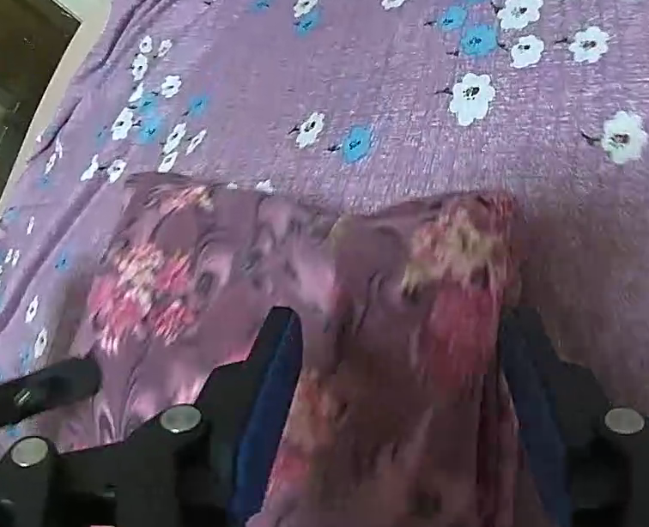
the spot at (x=282, y=379) distance from lens: 112 mm.
the spot at (x=343, y=300) vs the spot at (x=213, y=480) depth delta: 92 mm.
Euclidean distance the spot at (x=373, y=186) to the spot at (x=343, y=300): 86 mm.
